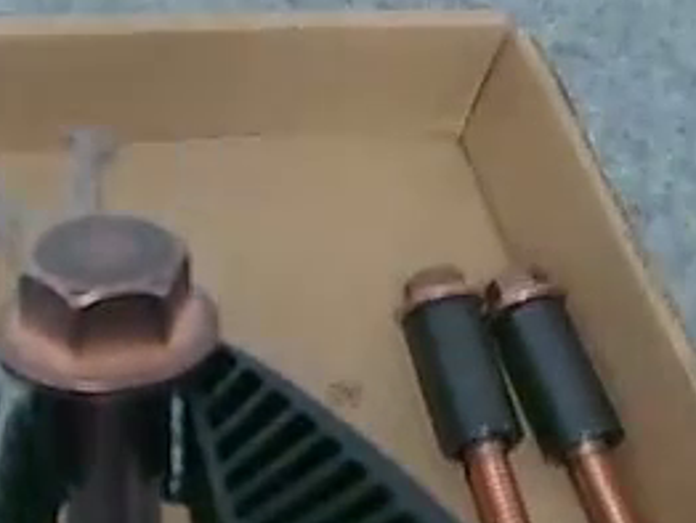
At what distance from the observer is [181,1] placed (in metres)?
0.332

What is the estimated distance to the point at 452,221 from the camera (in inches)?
11.72

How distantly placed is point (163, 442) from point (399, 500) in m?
0.028

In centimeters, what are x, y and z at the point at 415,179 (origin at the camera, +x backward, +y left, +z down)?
(-30.3, -1.7, -2.1)

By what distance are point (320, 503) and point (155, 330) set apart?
0.023 meters

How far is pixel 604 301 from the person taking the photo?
0.898ft

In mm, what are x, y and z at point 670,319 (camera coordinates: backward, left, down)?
(-257, -66, 12)

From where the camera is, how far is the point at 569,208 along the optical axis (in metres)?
0.284

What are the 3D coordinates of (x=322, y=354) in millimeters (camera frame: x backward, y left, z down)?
(-269, 6, 21)

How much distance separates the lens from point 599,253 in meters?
0.275

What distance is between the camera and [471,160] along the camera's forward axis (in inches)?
12.18

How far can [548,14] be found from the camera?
349 mm

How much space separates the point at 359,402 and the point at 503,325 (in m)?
0.037

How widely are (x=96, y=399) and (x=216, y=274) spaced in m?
0.166

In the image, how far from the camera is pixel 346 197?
0.296 m

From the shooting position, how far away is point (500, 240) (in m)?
0.296
